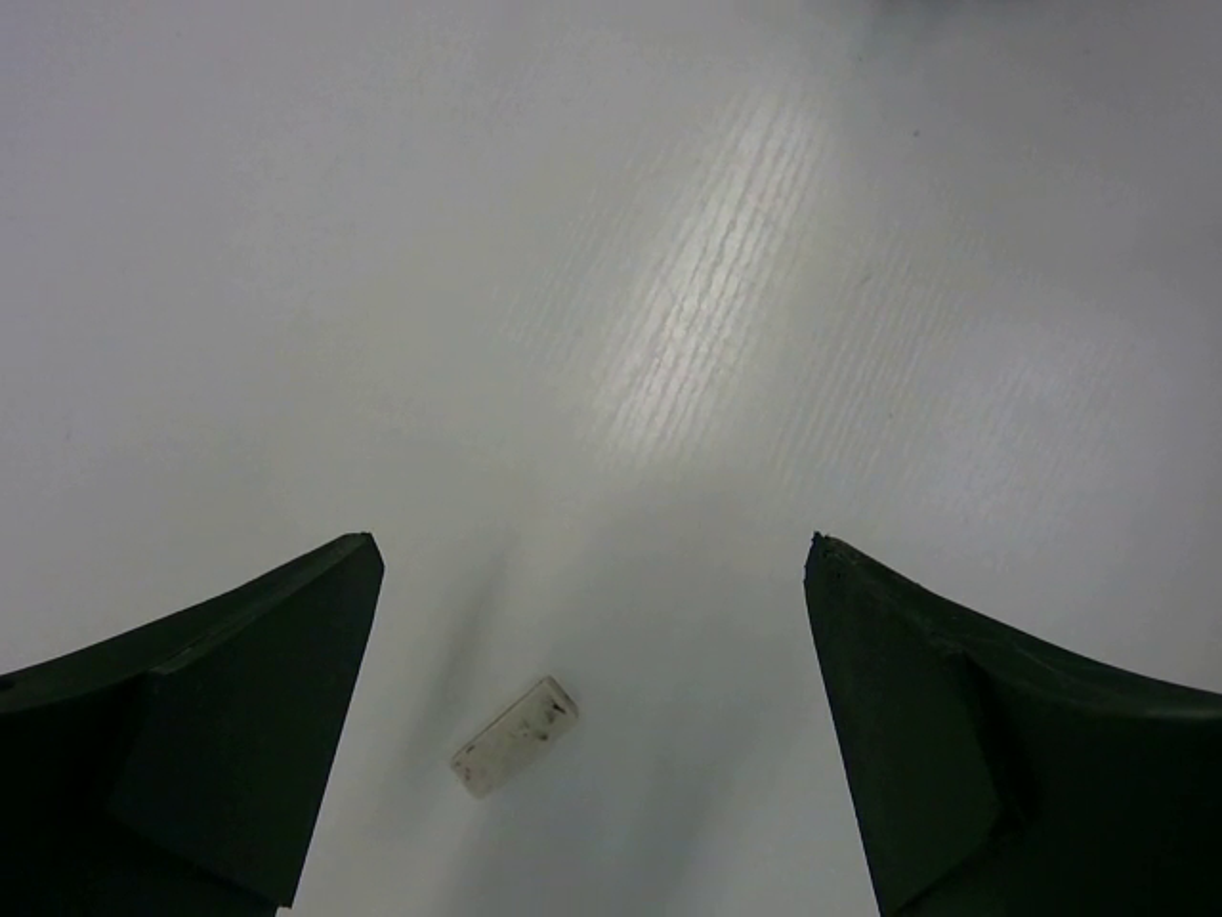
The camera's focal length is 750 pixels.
The longest side of the small beige eraser is approximately 6 cm.
From where the picture was taken, the small beige eraser is about 31 cm away.
